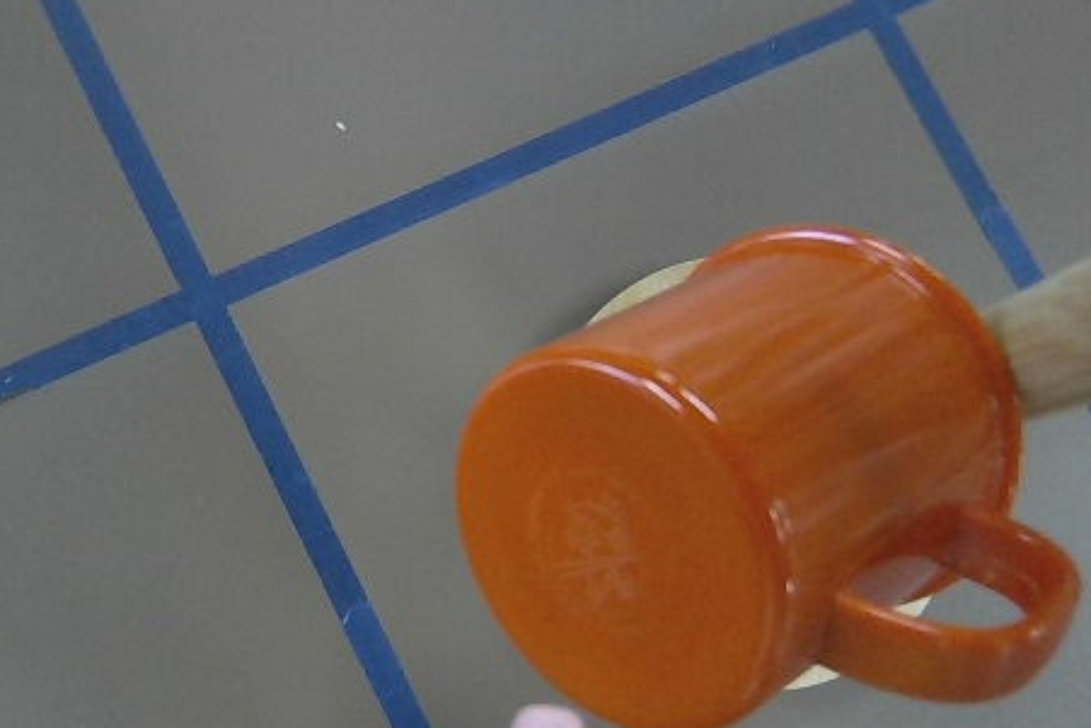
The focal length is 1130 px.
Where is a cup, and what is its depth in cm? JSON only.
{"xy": [712, 482], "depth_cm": 15.6}
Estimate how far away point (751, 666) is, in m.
0.16
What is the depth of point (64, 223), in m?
0.33
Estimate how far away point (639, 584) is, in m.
0.17
